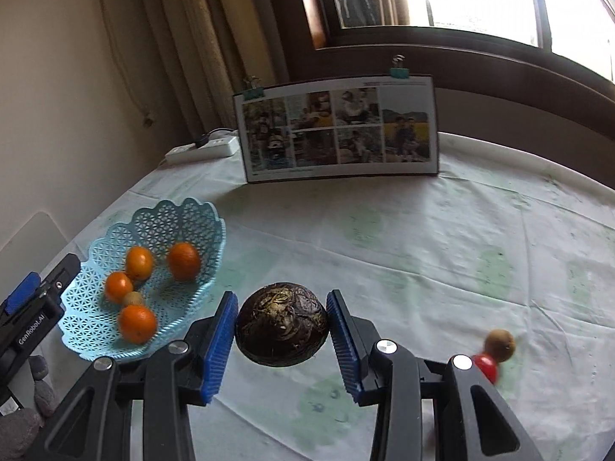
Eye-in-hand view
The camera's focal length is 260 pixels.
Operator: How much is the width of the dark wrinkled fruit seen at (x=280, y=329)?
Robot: 3.9 cm
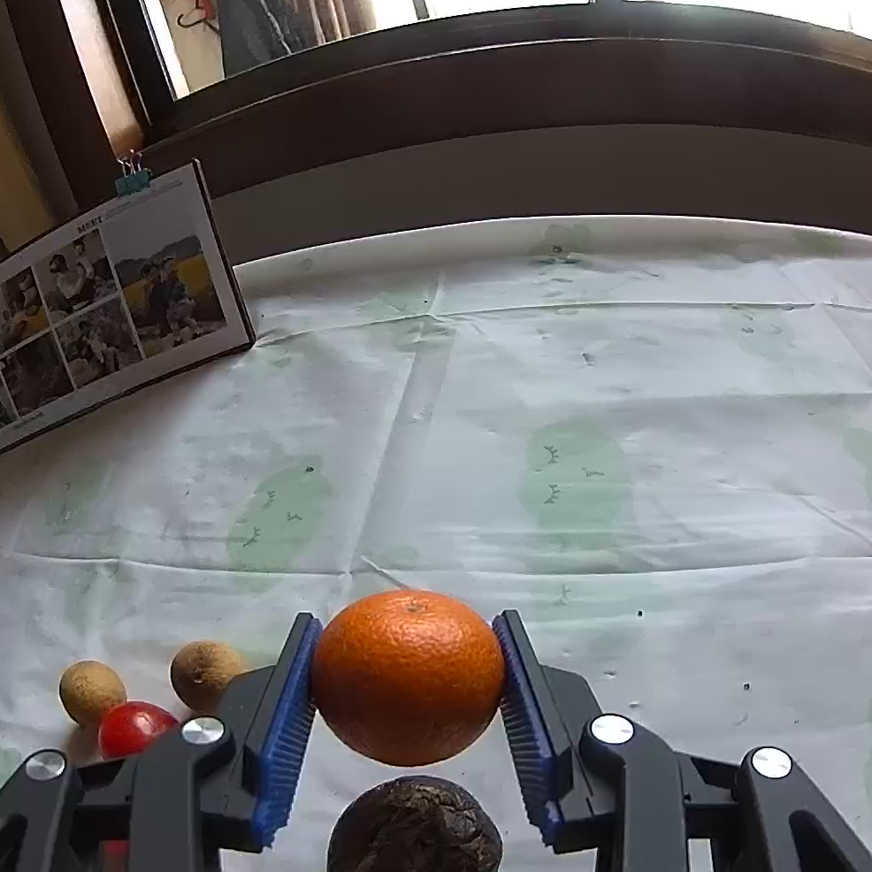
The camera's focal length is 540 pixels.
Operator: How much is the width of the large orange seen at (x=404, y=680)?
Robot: 3.7 cm
